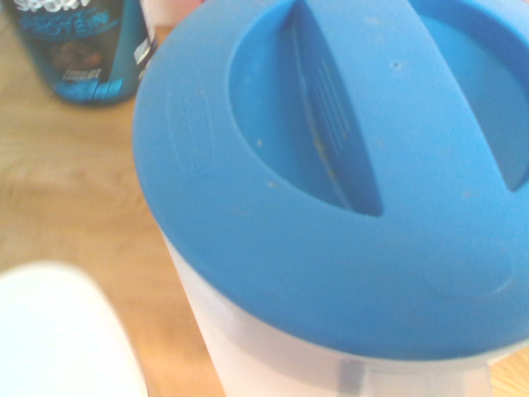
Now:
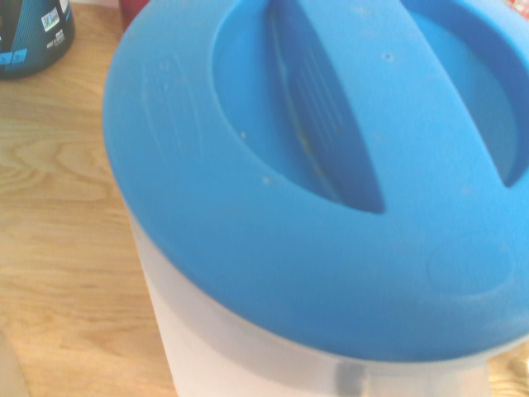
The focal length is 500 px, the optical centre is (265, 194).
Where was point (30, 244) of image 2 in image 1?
[143, 270]
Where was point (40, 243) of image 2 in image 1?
[151, 269]
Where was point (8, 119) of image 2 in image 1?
[108, 149]
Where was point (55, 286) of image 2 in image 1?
[170, 310]
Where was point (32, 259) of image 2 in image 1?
[146, 285]
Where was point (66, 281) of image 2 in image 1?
[179, 305]
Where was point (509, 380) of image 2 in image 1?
out of view
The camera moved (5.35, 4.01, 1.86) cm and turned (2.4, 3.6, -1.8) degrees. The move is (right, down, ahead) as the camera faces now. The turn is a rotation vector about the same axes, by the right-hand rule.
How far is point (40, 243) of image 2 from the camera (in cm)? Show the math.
In image 1: (151, 269)
Lens distortion: small
With the camera's turn undone = (151, 269) rotated by (-2.4, -3.6, 1.8) degrees = (114, 288)
Parallax in x = 114 - 40 = 74 px
Pixels from centre = 114 - 265 = -151 px
Depth = (focal length × move right - pixels from centre × move ahead) / parallax = (500 × 5.35 - (-151) × 1.86) / 74 = (2675 - (-280.86)) / 74 = 2955.86 / 74 = 39.9 cm
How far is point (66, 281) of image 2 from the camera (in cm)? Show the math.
In image 1: (179, 305)
Lens distortion: small
With the camera's turn undone = (179, 305) rotated by (-2.4, -3.6, 1.8) degrees = (141, 325)
Parallax in x = 141 - 66 = 75 px
Pixels from centre = 141 - 265 = -124 px
Depth = (focal length × move right - pixels from centre × move ahead) / parallax = (500 × 5.35 - (-124) × 1.86) / 75 = (2675 - (-230.64)) / 75 = 2905.64 / 75 = 38.7 cm
